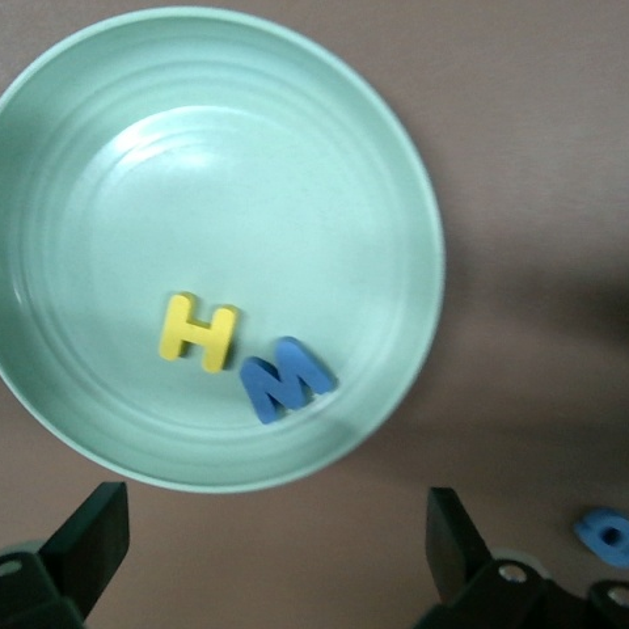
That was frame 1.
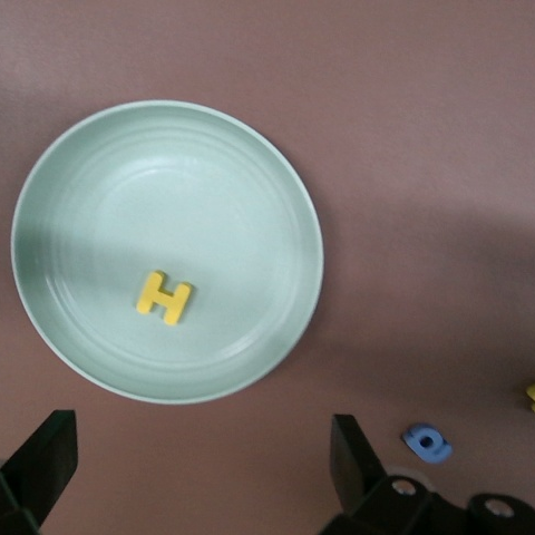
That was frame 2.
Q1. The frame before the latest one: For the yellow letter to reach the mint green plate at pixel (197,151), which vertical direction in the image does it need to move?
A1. up

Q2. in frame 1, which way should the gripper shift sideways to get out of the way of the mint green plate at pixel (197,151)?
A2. right

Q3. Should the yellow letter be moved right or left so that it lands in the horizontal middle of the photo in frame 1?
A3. right

